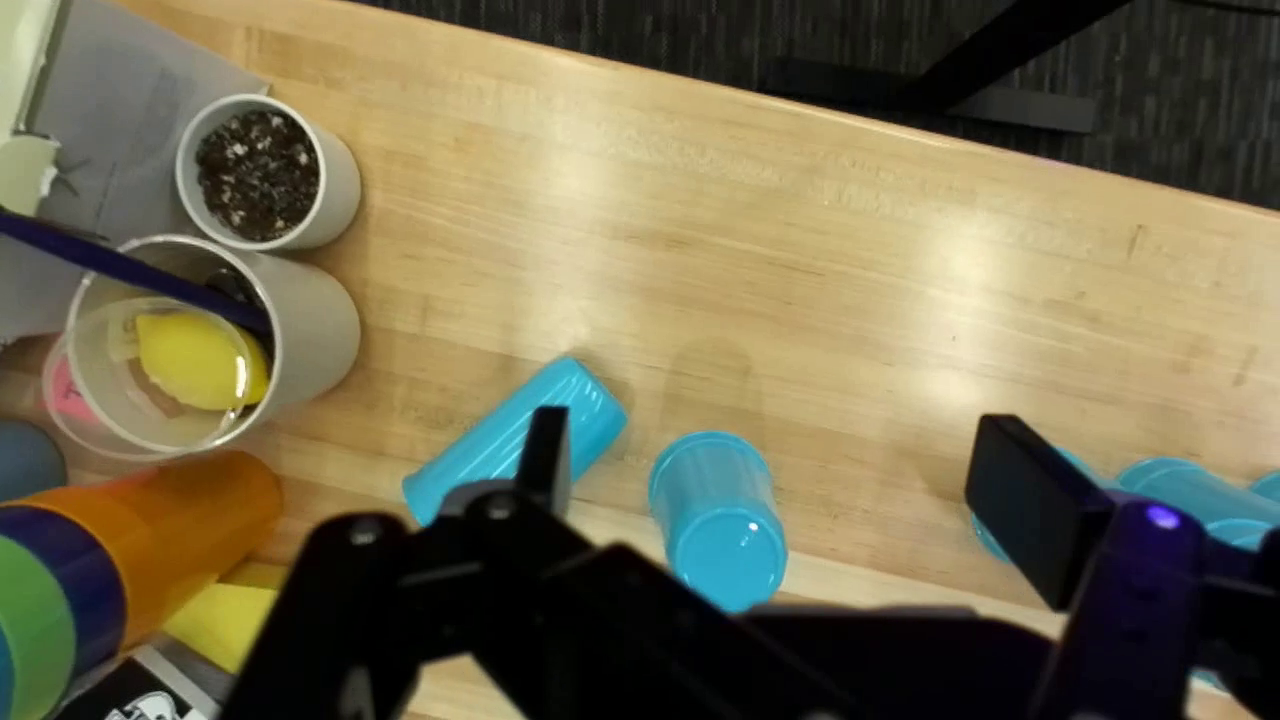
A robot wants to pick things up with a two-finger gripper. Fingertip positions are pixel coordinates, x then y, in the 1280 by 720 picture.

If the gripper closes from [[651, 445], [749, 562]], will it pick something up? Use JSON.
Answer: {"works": false, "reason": "finger_hits_object"}

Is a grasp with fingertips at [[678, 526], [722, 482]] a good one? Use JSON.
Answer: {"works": false, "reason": "too_narrow"}

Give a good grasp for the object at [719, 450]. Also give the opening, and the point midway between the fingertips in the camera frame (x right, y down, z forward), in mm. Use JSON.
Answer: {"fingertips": [[645, 524], [797, 502]], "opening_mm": 76, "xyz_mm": [40, 76, 364]}

